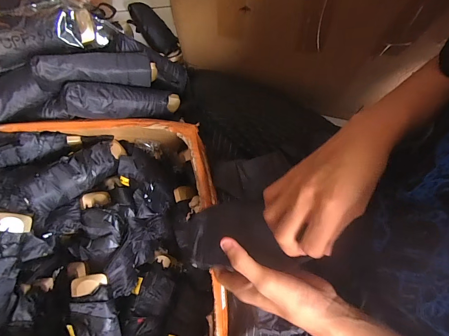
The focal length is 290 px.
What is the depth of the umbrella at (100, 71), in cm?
43.9
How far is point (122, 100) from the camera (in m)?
0.42
